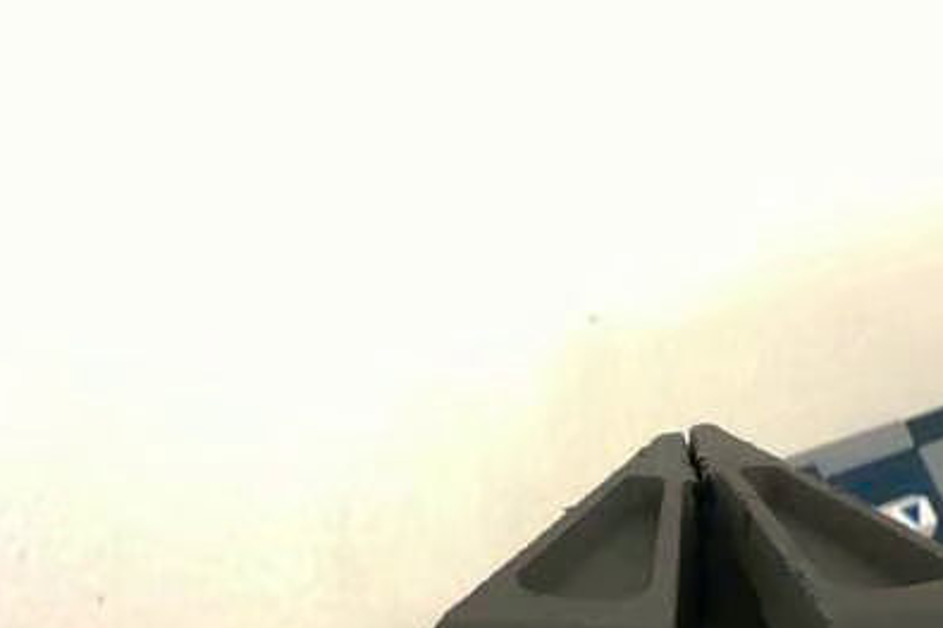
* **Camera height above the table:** 39.3 cm
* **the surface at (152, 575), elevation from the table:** 0.0 cm
